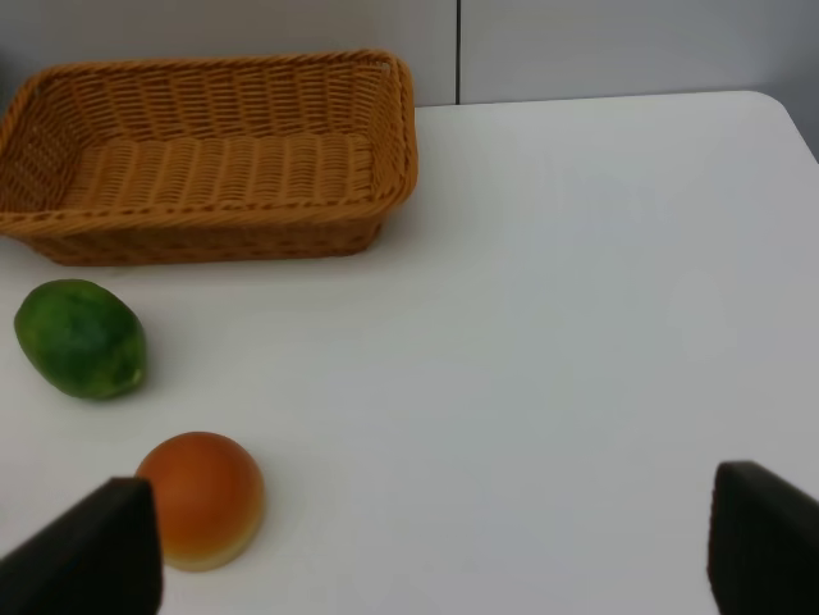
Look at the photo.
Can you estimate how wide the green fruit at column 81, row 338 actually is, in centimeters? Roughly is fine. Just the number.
8
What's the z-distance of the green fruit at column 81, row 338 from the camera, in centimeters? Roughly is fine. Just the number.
44
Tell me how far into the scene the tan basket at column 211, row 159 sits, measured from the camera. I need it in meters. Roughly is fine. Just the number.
0.64
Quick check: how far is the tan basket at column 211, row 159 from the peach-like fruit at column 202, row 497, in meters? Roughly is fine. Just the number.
0.34
